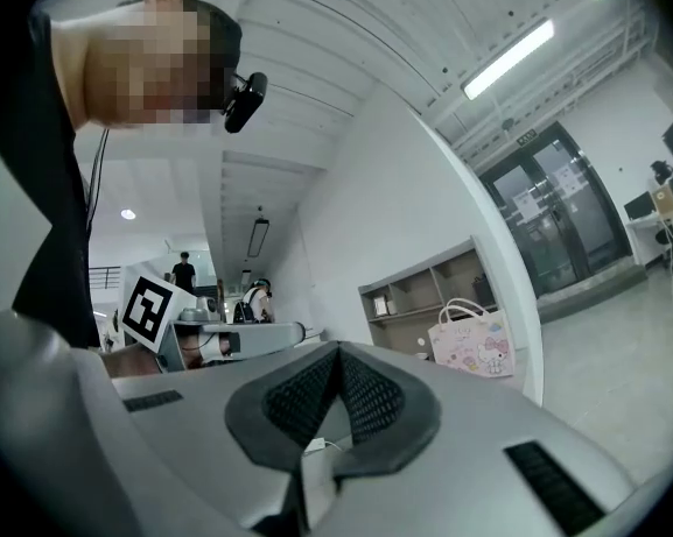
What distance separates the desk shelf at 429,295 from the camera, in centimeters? 98.4 cm
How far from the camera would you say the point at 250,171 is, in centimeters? 180.0 cm
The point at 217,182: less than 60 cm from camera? nope
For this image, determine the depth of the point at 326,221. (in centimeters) 193.3 cm
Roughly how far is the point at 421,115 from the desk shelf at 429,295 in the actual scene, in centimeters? 198.9 cm
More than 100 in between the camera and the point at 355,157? nope
